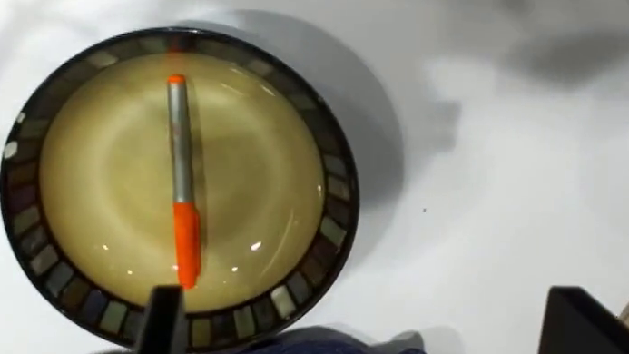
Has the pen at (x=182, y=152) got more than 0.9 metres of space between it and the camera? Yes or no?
no
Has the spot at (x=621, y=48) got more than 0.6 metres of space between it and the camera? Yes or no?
no
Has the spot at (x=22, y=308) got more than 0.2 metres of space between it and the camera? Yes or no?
yes
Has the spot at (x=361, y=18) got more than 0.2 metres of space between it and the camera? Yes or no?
yes
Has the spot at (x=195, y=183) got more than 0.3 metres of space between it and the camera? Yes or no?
yes
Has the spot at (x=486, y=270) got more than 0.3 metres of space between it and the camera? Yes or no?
yes
